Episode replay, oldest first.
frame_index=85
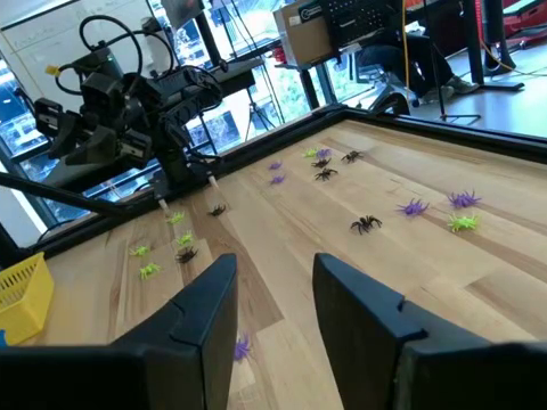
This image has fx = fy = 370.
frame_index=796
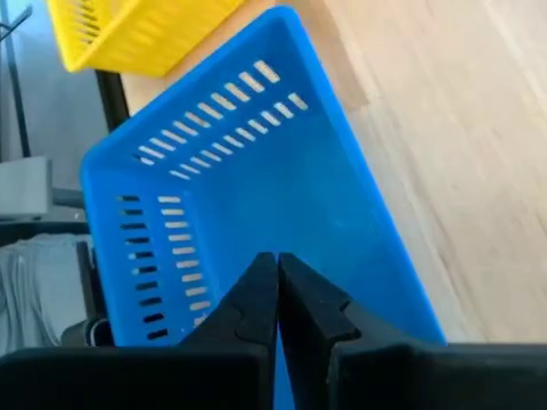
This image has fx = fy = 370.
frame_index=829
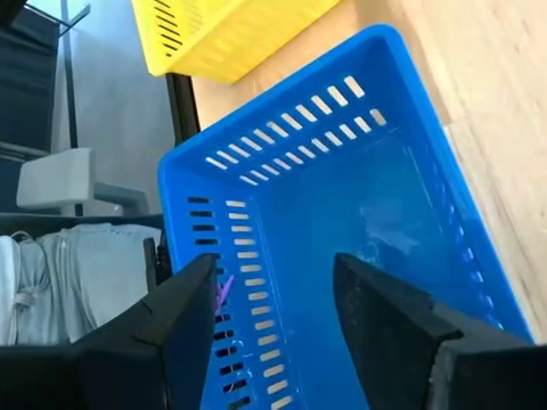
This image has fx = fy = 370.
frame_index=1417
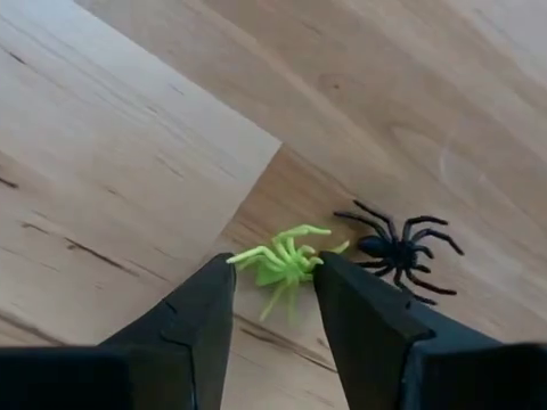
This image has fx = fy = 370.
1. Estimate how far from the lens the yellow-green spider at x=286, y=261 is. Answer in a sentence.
In this image, the depth of the yellow-green spider at x=286, y=261 is roughly 10.7 cm.
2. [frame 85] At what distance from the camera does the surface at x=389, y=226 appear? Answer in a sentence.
Along the camera's viewing axis, the surface at x=389, y=226 is 41.0 cm out.
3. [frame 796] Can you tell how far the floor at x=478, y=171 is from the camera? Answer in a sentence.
By my estimate, the floor at x=478, y=171 is 14.2 cm from the camera.
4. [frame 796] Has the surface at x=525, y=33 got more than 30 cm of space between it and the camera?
Nope.
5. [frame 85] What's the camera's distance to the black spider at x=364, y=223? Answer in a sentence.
From where the picture was taken, the black spider at x=364, y=223 is about 43.0 cm away.
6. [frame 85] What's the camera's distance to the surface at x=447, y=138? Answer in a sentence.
The scene depth at the surface at x=447, y=138 is 54.5 cm.
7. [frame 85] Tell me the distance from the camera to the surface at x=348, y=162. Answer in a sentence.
The camera sees the surface at x=348, y=162 at a depth of 59.7 cm.
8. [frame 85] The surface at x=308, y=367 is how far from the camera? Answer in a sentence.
Looking through the camera, the surface at x=308, y=367 is about 28.5 cm away.
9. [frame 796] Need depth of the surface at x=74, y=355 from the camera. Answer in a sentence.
The surface at x=74, y=355 is at a depth of 3.3 cm.
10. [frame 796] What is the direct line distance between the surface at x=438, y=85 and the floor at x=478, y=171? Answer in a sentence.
The Euclidean distance from the surface at x=438, y=85 to the floor at x=478, y=171 measures 3.7 cm.
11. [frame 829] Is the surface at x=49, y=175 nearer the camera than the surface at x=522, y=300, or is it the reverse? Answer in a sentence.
In the comparison between the surface at x=49, y=175 and the surface at x=522, y=300, the closer to the camera is the surface at x=522, y=300.
